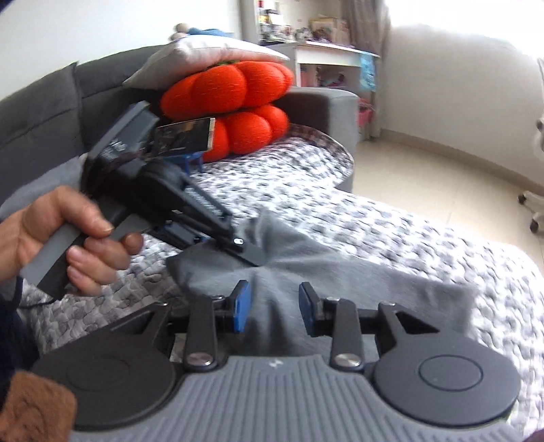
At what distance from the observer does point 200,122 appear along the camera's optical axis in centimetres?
46.9

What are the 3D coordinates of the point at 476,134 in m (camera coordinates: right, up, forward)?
(1.530, 0.686, 1.350)

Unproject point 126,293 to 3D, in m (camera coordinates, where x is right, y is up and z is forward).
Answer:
(-0.159, -0.074, 0.235)

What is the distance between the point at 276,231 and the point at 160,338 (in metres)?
0.19

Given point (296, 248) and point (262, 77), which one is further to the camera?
point (262, 77)

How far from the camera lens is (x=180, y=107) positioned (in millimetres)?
534

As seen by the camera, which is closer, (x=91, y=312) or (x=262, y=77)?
(x=91, y=312)

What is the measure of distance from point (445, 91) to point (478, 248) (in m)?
1.84

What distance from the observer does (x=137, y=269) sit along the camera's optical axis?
26.2 cm

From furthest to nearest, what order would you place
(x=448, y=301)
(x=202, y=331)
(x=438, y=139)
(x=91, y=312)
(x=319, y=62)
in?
(x=438, y=139)
(x=319, y=62)
(x=91, y=312)
(x=448, y=301)
(x=202, y=331)

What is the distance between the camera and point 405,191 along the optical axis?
3.815 feet

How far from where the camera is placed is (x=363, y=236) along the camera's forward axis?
28.9cm

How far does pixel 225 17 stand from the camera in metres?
1.03

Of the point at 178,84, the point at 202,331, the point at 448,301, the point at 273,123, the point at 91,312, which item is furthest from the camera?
the point at 273,123

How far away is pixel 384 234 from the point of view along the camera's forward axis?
289 millimetres

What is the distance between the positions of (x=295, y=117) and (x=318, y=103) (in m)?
0.09

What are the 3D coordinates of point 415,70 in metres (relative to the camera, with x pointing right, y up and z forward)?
(1.095, 1.185, 1.437)

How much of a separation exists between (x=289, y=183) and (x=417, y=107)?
72.41 inches

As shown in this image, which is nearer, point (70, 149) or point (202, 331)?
point (202, 331)

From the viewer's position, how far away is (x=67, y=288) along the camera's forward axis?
0.15m

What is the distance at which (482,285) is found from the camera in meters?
0.20

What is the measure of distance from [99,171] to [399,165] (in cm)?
160.2

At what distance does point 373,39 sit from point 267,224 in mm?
2043
